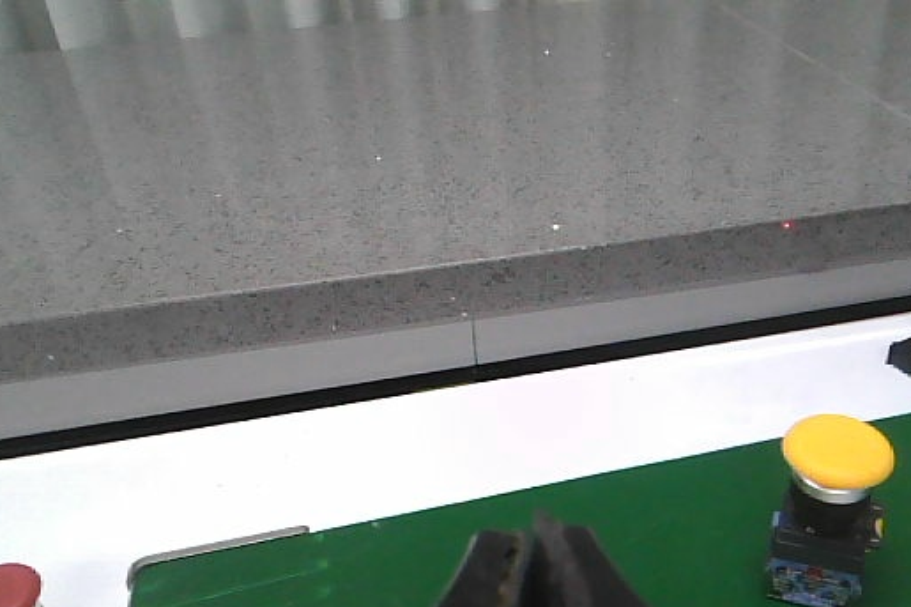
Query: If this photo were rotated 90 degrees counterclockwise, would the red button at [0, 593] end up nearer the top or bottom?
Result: bottom
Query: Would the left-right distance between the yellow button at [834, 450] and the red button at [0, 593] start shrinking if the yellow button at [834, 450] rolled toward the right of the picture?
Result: no
